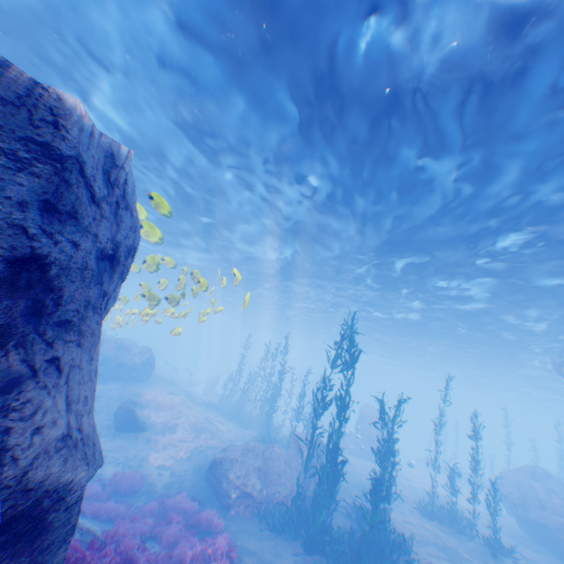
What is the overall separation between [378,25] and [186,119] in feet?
26.1

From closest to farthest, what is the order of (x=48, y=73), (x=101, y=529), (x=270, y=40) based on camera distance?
(x=270, y=40)
(x=101, y=529)
(x=48, y=73)

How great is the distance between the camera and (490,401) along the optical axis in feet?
182

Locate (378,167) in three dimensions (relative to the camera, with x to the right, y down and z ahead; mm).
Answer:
(3834, -4534, 11203)

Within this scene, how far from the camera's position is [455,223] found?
42.0 ft

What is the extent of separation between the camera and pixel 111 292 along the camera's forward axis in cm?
544

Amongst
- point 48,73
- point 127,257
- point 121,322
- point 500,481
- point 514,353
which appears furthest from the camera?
point 514,353

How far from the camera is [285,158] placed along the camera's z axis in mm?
12172

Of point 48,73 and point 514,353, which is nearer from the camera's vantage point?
point 48,73

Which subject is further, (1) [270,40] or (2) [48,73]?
(2) [48,73]

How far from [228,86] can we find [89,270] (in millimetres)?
8704

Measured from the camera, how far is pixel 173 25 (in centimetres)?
855

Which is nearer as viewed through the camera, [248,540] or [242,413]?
[248,540]

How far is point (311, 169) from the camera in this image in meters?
12.3

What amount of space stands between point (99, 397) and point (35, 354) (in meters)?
18.8

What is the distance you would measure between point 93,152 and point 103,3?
27.2 feet

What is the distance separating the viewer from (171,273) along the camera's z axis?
36.0 m

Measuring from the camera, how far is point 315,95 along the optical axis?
9.25 meters

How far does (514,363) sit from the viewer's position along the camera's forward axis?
1145 inches

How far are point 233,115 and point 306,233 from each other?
812 cm

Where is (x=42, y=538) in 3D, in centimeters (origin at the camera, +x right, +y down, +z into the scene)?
(-290, 310, 342)

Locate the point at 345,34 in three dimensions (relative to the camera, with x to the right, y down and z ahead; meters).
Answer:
(1.68, -6.58, 7.50)

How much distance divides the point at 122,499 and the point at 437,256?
1897 centimetres
